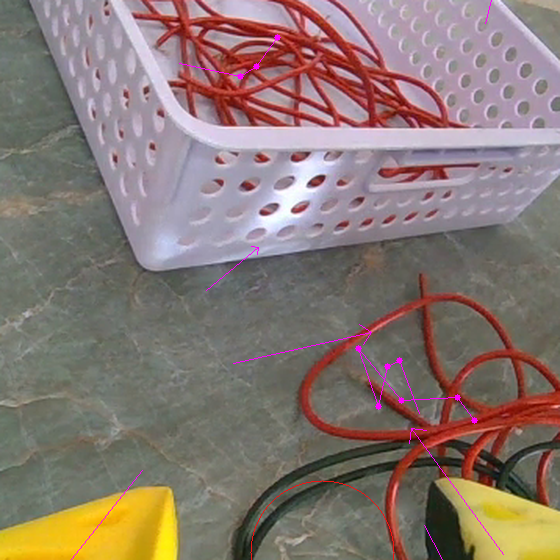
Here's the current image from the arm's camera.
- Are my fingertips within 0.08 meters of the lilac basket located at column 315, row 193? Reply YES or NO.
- NO
